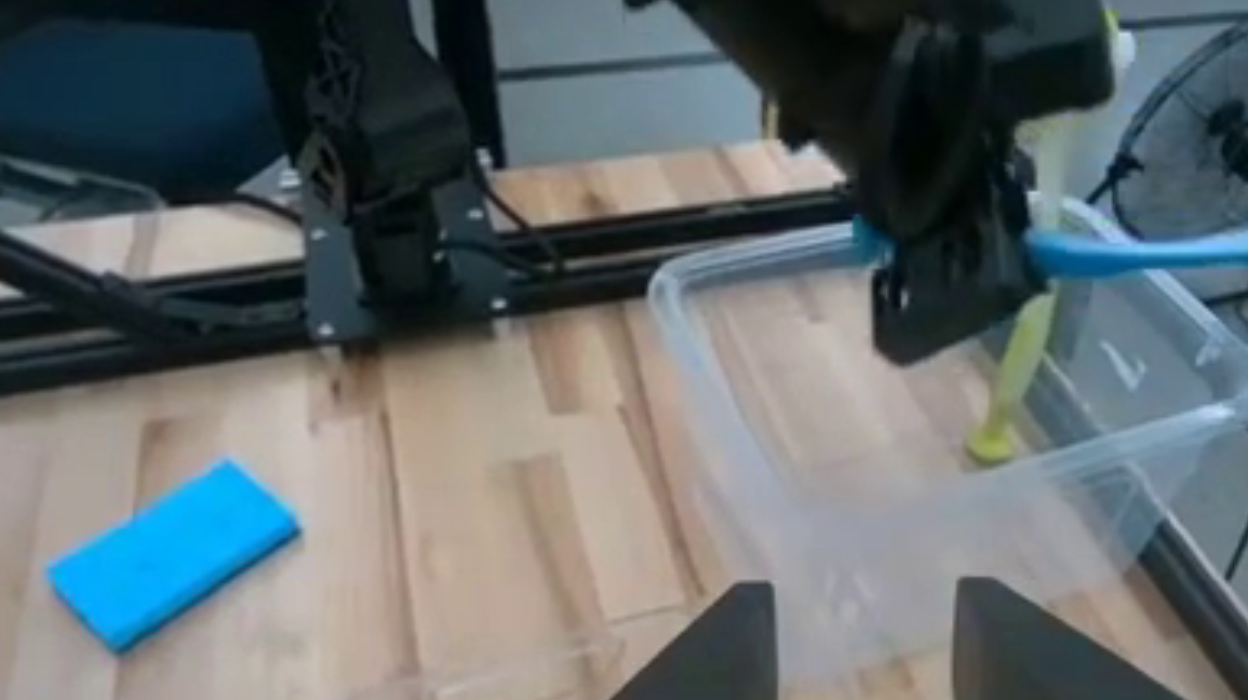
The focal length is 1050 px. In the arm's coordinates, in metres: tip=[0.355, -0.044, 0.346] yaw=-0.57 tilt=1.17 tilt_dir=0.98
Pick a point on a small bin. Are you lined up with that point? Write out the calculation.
Small bin: at (857, 513)
Where the gripper would land if lowered straight down: below the picture
Error right in the picture ≈ 0.034 m
Error up in the picture ≈ 0.213 m
Picture right, in the arm's axes = (cos(yaw), sin(yaw)) = (cos(-0.57), sin(-0.57)) = (0.842, -0.540)
Picture up, in the arm's axes = (-sin(yaw), cos(yaw)) = (0.540, 0.842)
Move = error right * picture right + error up * picture up = 0.034 * (0.842, -0.540) + 0.213 * (0.540, 0.842) = (0.144, 0.161) m
Goal = tip + move = (0.355, -0.044) + (0.144, 0.161) = (0.499, 0.117) m
Distance to move = sqrt(0.144^2 + 0.161^2) = 0.216 m
Lined up (within 0.02 m)? 0.216 >= 0.02, so no
